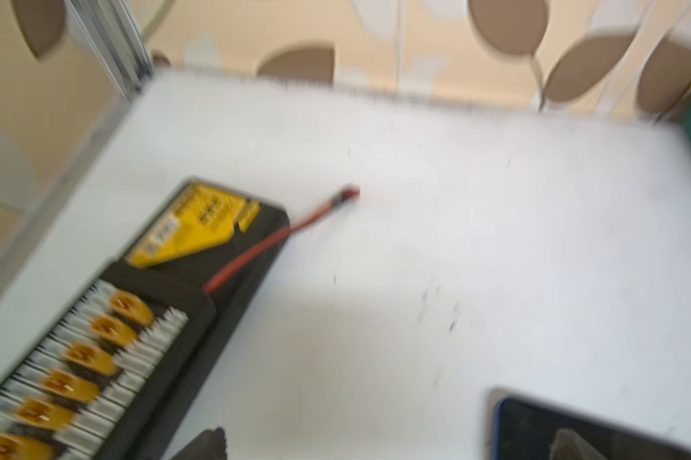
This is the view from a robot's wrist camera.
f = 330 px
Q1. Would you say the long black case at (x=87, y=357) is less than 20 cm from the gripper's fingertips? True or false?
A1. true

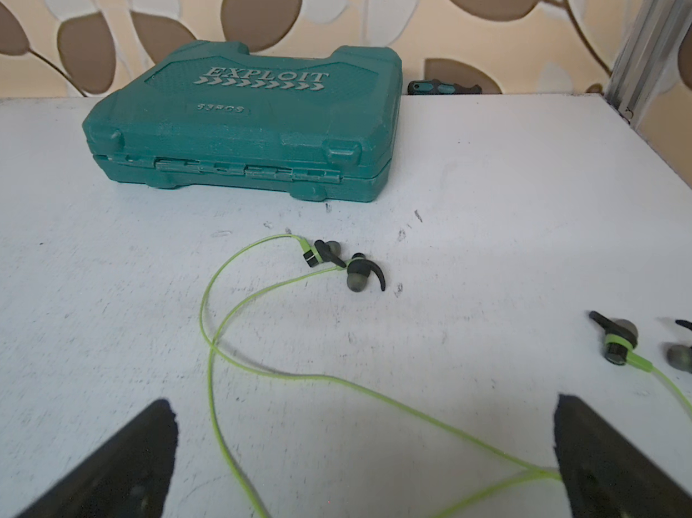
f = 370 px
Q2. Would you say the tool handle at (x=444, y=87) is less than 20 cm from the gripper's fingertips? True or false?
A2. false

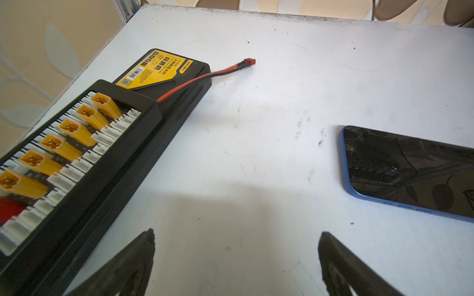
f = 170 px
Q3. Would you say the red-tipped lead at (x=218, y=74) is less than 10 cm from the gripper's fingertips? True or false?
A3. false

